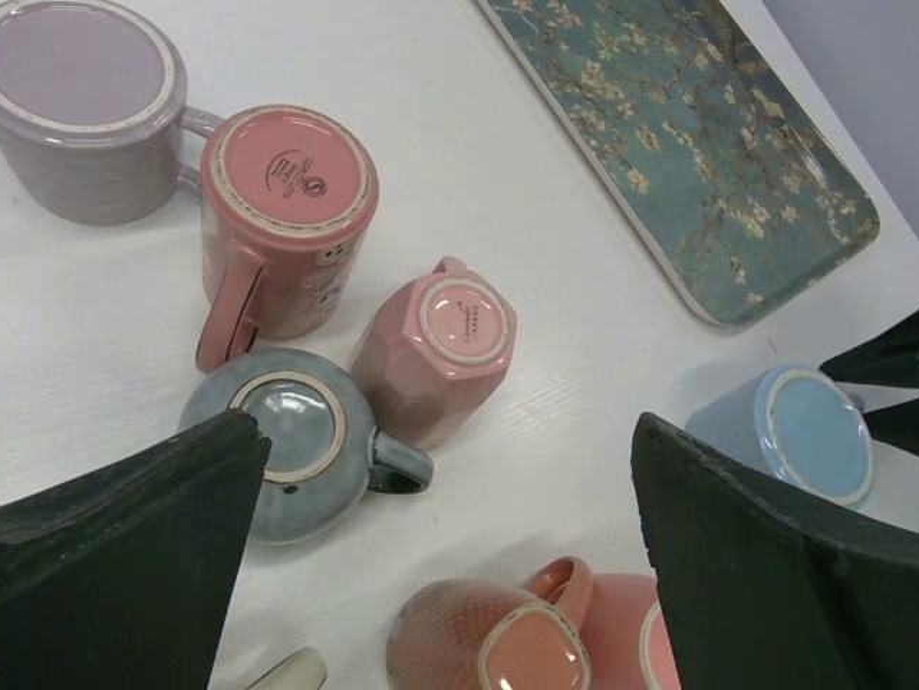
Input: right of the claw: the lilac mug at <72, 68>?
Output: No
Input: Teleop check — nudging the hand 10cm forward, would it still be short of the lilac mug at <72, 68>?
Output: Yes
Input: Along the approach axis, how far is the blue mug at <787, 423> ahead of the jaws? (Unit: cm) No need to be exact.
Output: About 14cm
Input: So is the blue mug at <787, 423> left of the fingers, or right of them?
Output: Right
